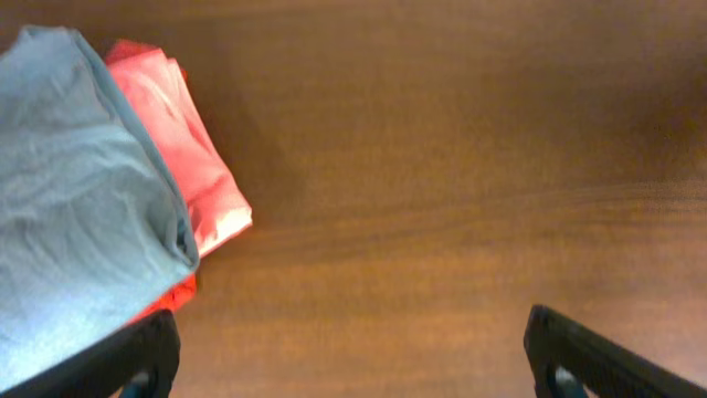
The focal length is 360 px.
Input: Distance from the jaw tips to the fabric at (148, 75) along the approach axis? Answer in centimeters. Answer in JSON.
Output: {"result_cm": 23.8}
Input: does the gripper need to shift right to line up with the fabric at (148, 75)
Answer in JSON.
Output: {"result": false}
